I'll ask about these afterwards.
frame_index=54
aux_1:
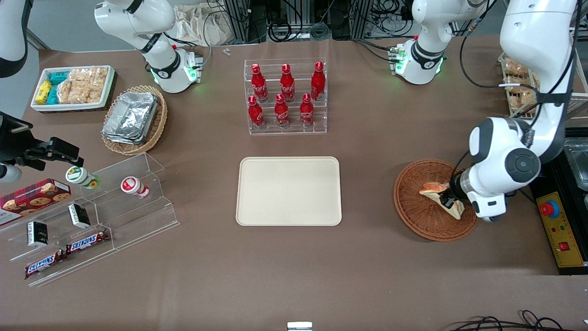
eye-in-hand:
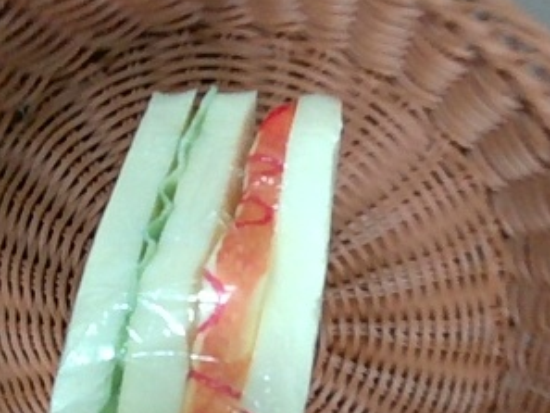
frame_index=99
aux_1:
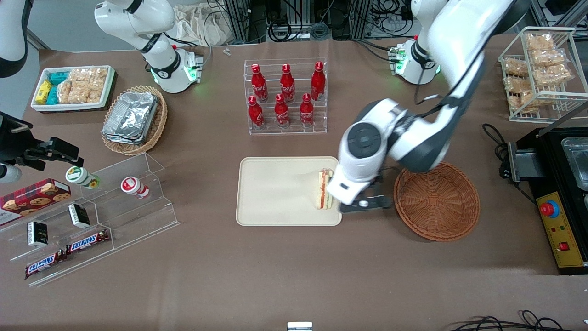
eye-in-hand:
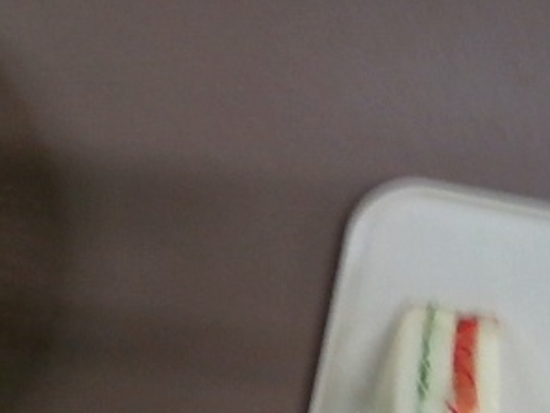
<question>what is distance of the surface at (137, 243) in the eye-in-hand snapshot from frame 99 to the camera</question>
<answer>38.2 cm</answer>
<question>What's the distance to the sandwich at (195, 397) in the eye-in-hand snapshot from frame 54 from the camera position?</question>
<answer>12.3 cm</answer>
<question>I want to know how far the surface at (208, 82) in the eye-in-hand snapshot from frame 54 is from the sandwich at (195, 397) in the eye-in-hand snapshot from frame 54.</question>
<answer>16.0 cm</answer>
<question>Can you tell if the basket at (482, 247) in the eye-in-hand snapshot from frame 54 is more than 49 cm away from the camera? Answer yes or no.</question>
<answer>no</answer>
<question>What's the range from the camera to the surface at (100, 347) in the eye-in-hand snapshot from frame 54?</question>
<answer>12.8 cm</answer>
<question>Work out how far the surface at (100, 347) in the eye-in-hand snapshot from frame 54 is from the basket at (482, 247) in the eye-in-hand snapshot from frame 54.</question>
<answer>17.2 cm</answer>
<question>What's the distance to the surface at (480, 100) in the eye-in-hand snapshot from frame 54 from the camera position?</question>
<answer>23.2 cm</answer>
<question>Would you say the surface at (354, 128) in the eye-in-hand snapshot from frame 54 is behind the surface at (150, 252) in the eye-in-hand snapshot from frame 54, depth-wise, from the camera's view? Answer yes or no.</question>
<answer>yes</answer>
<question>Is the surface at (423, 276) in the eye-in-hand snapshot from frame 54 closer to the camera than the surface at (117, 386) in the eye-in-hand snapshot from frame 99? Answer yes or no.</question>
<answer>yes</answer>
